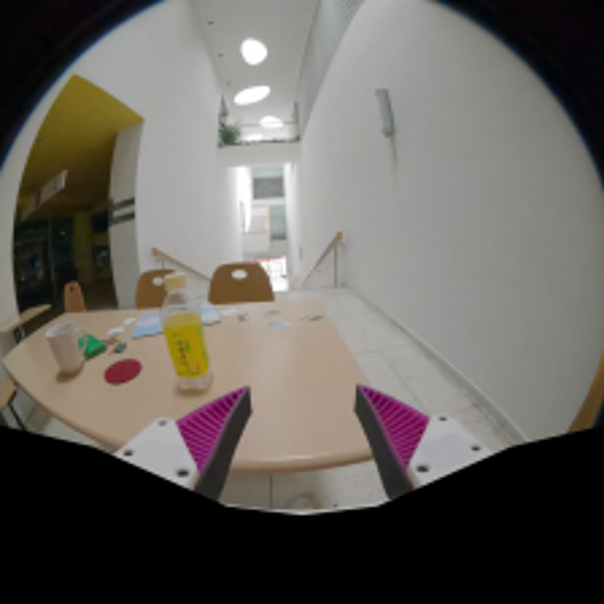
Operator: Determine the distance from the point at (378, 125) to the point at (273, 500). (in m) Just the number.
Robot: 3.1
Operator: How far away does the point at (403, 392) sit from the point where this was shot (m)? Just the number.
Robot: 1.3
Operator: What depth would a depth sensor at the camera report for the point at (273, 500) (m)? Just the number.
Robot: 0.7
Operator: Give the depth of the point at (413, 155) relative to the camera. (in m) Just the number.
Robot: 1.5
Operator: How far does the camera sit from the point at (378, 125) (m)? Just the number.
Robot: 1.9
Operator: What's the camera's distance to the point at (117, 265) (m)? Just the number.
Robot: 3.0
Operator: What distance separates the point at (136, 144) from the camera (m)? Just the number.
Robot: 2.4
